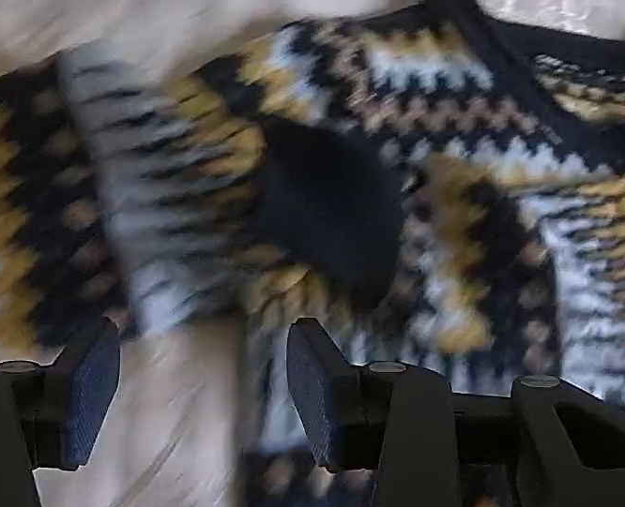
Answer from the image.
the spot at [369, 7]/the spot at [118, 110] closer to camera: the spot at [118, 110]
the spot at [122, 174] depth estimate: 26.7 centimetres
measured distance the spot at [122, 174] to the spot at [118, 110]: 2.7 centimetres
